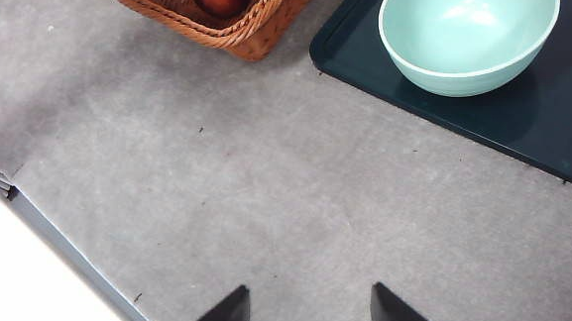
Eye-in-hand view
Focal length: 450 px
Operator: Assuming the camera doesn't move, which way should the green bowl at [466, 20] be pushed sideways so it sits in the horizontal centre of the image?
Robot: left
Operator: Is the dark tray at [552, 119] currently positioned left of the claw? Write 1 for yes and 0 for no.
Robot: 0
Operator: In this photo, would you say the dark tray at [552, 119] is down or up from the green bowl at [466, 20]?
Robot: down
